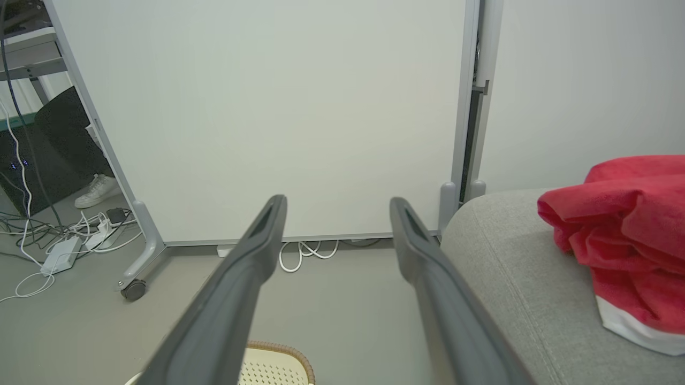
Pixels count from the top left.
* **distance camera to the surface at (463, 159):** 27.7 in
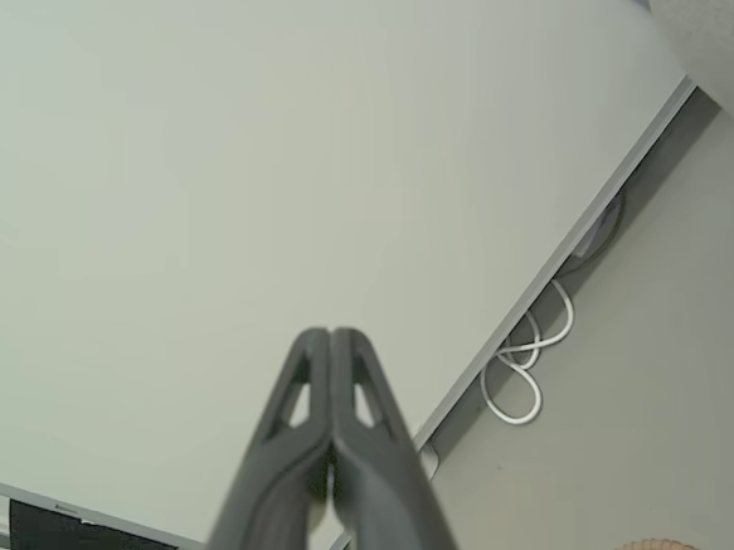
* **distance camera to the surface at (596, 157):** 29.6 in
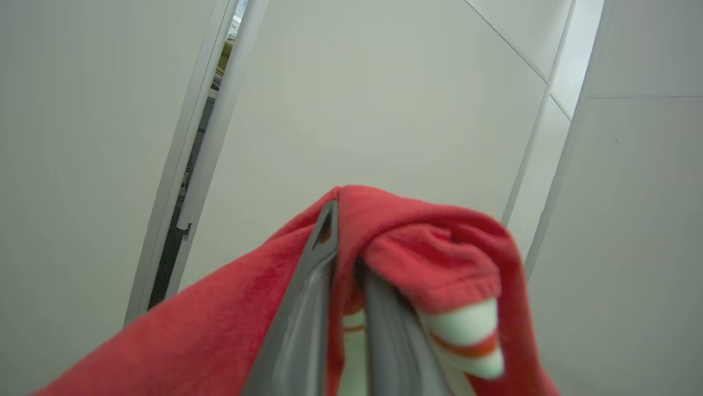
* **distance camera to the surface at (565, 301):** 27.4 in
